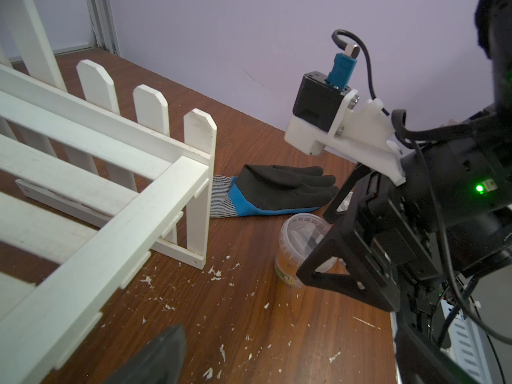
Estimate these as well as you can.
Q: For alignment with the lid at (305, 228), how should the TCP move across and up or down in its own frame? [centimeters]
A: Right 2.6 cm, down 4.8 cm.
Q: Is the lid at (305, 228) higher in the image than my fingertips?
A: Yes.
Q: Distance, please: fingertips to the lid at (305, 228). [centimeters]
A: 16.6 cm.
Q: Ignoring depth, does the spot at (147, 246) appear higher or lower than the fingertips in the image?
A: Higher.
